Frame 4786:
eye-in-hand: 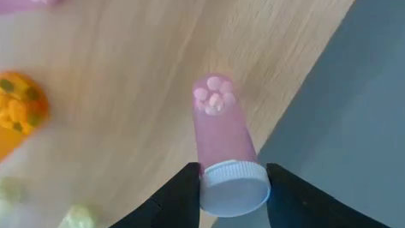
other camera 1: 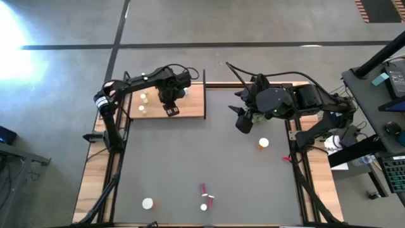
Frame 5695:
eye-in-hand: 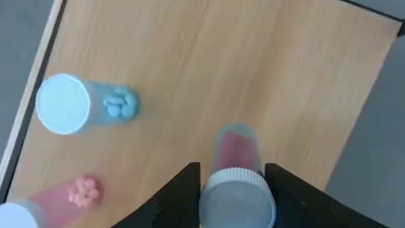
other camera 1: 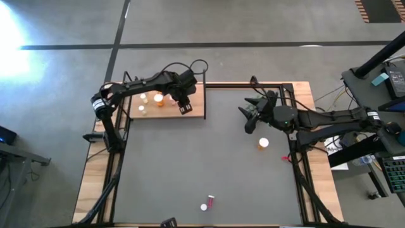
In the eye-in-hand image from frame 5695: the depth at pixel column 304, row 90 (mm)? The camera's distance to pixel column 304, row 90 comes out to 164 mm.
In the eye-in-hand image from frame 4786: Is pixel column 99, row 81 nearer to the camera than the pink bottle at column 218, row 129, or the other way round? Of the pink bottle at column 218, row 129 and pixel column 99, row 81, the camera is closer to the pink bottle at column 218, row 129.
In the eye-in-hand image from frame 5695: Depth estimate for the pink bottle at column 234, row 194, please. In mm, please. From the lens, the pink bottle at column 234, row 194 is about 87 mm away.
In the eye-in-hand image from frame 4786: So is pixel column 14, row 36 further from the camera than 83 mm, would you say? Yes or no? Yes.
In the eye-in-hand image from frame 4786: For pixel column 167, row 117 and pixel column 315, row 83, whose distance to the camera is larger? Of pixel column 167, row 117 and pixel column 315, row 83, the more distant from the viewpoint is pixel column 315, row 83.
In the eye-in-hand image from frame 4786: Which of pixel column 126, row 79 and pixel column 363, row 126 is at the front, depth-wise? Between pixel column 126, row 79 and pixel column 363, row 126, the one closer to the camera is pixel column 126, row 79.
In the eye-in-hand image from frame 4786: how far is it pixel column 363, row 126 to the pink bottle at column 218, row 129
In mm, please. The actual distance between pixel column 363, row 126 and the pink bottle at column 218, row 129 is close to 142 mm.
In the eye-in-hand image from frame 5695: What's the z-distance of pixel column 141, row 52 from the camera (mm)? Looking through the camera, pixel column 141, row 52 is about 178 mm away.
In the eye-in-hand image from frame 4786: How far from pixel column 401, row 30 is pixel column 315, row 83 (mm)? The distance separating pixel column 315, row 83 and pixel column 401, row 30 is roughly 59 mm.
